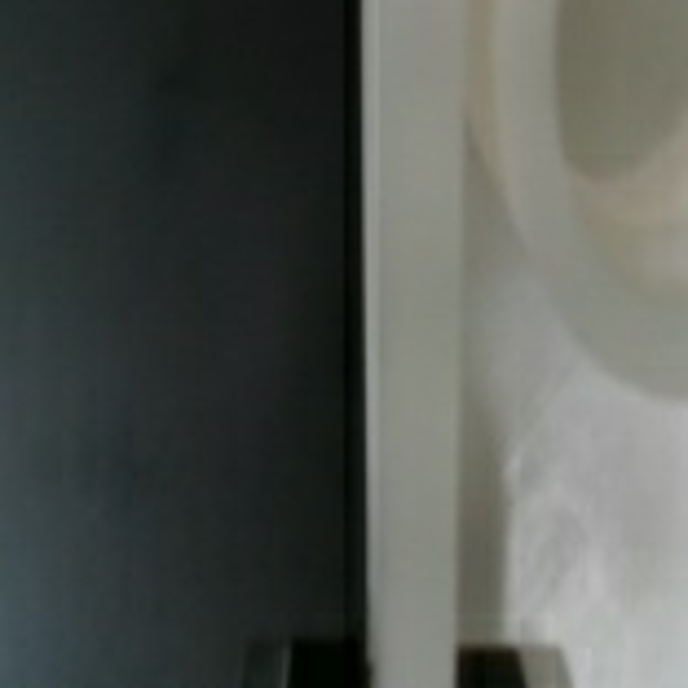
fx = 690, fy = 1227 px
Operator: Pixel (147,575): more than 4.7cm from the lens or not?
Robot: yes
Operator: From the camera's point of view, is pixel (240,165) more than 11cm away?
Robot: no
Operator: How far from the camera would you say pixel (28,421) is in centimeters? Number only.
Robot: 9.6
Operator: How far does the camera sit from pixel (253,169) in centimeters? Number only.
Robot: 8.8
